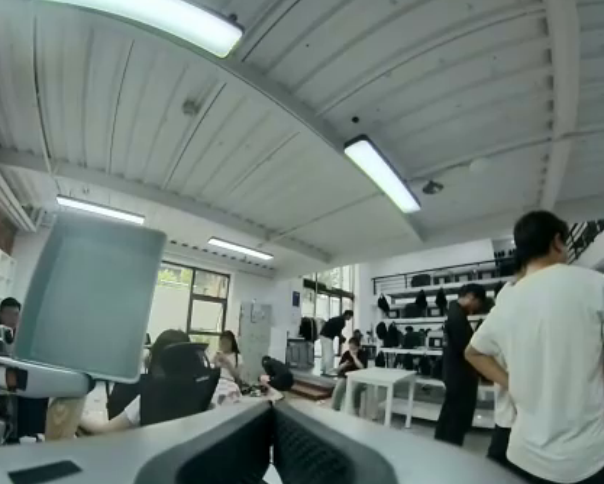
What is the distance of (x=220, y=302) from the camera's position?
4.626m

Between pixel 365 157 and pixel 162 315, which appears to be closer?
pixel 365 157

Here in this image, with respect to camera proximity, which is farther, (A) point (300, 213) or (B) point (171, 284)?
(B) point (171, 284)

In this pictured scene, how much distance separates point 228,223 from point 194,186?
0.750 m

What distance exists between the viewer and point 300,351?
5017mm

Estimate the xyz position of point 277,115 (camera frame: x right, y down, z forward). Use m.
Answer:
(-0.150, -0.874, 1.445)

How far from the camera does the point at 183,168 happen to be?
7.247 ft

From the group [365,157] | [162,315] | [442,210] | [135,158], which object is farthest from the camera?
[162,315]

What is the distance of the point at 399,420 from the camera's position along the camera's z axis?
6.935 feet

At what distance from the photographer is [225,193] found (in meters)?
2.677

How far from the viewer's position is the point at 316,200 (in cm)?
284.5

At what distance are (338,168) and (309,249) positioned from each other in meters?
2.119

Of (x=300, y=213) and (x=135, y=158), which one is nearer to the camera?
(x=135, y=158)

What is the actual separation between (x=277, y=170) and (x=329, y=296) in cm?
356.4

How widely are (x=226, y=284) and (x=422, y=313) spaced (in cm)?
403.1

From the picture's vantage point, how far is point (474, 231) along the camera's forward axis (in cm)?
285.9

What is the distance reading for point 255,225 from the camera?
3.418 meters

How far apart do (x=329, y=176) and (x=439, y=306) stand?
203.1 cm

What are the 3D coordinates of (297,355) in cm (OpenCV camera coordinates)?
(-6.6, 283.3, 494.7)

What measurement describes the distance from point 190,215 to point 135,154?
1.040 metres

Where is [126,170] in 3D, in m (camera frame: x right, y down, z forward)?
(-1.976, -0.938, 2.088)

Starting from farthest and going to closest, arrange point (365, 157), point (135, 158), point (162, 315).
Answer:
1. point (162, 315)
2. point (135, 158)
3. point (365, 157)

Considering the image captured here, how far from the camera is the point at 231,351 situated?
2144 mm
